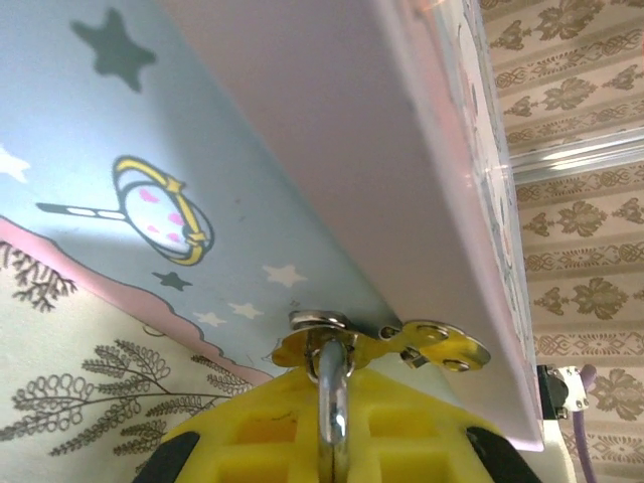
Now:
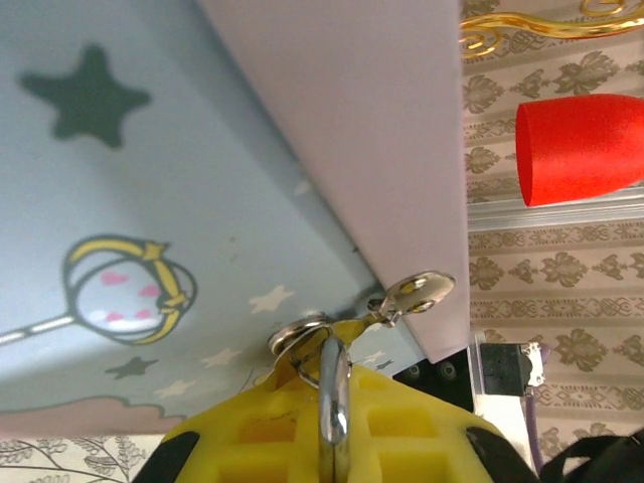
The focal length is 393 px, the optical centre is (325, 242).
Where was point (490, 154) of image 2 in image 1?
[584, 84]
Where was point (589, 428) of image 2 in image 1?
out of view
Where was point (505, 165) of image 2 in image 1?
[603, 95]
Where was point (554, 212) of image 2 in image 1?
out of view
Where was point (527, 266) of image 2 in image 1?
[635, 205]
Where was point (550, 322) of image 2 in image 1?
out of view
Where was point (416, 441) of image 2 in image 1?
on the gripper
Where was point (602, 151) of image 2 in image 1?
out of view
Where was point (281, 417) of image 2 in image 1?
on the gripper
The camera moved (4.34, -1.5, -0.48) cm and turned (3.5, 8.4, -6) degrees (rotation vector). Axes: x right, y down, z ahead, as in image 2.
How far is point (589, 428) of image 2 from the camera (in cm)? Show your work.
Same point in image 1: out of view, so can't triangulate
Depth by eye ~ 57.0 cm
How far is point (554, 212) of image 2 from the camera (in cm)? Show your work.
Same point in image 1: out of view, so can't triangulate
Depth by eye ~ 72.4 cm
